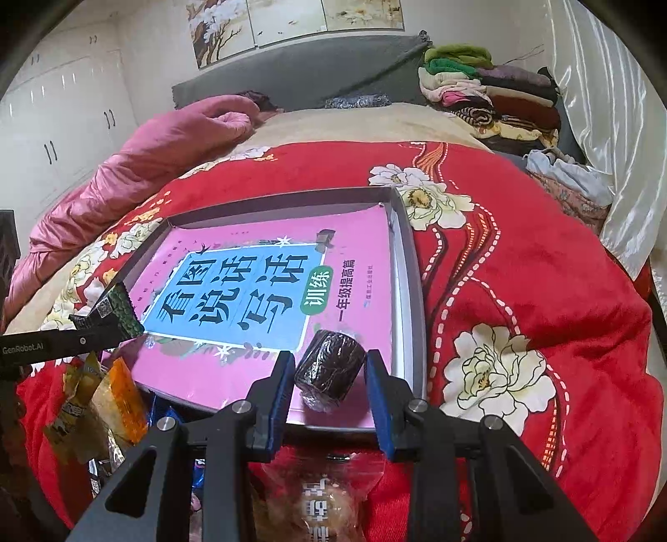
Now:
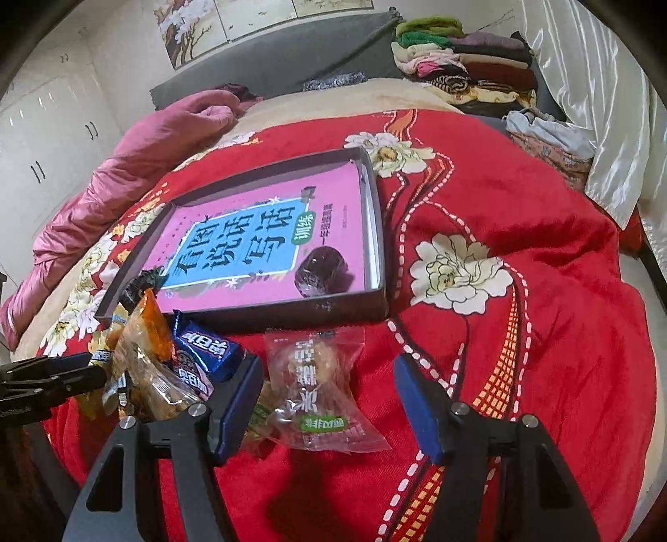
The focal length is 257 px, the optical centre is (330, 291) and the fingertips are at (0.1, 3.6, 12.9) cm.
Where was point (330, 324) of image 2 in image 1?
[343, 447]
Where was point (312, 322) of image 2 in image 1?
[321, 441]
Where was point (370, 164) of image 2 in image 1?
[404, 211]
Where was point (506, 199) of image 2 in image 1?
[555, 279]
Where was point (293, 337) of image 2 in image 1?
[296, 467]
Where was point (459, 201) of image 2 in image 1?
[506, 279]
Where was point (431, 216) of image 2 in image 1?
[477, 300]
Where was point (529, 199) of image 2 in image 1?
[574, 279]
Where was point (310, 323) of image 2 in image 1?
[319, 441]
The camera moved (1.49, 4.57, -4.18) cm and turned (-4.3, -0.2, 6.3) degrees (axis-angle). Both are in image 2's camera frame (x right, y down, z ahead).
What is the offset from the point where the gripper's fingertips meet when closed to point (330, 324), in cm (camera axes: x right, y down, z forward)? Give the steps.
In image 1: (343, 447)
Lens distortion: too large to triangulate
Depth by eye ≈ 15.5 cm
Right of the camera = (x - centre x) * depth / focal length = (330 - 330) * 15.5 / 257 = 0.0 cm
Down from the camera = (y - centre y) * depth / focal length = (324 - 291) * 15.5 / 257 = 2.0 cm
From the fingertips = (right, down, depth) - fingertips = (0.0, 2.0, 15.5) - (0.1, 3.6, 12.9) = (-0.1, -1.6, 2.6) cm
Would closing now pinch that exact spot? no
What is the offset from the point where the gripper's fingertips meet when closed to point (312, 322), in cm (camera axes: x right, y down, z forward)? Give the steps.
In image 1: (321, 441)
Lens distortion: too large to triangulate
Depth by eye ≈ 15.4 cm
Right of the camera = (x - centre x) * depth / focal length = (312 - 330) * 15.4 / 257 = -1.1 cm
Down from the camera = (y - centre y) * depth / focal length = (322 - 291) * 15.4 / 257 = 1.9 cm
From the fingertips = (right, down, depth) - fingertips = (-1.1, 1.9, 15.4) - (0.1, 3.6, 12.9) = (-1.2, -1.7, 2.5) cm
Would closing now pinch that exact spot? no
